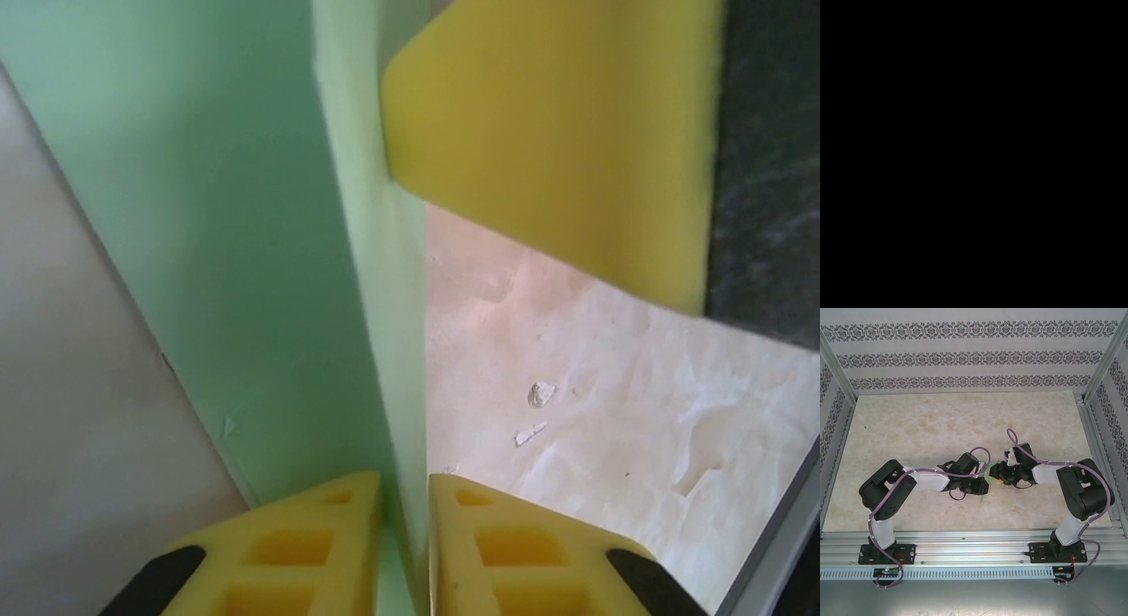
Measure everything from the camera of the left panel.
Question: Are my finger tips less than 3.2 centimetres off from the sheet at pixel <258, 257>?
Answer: No.

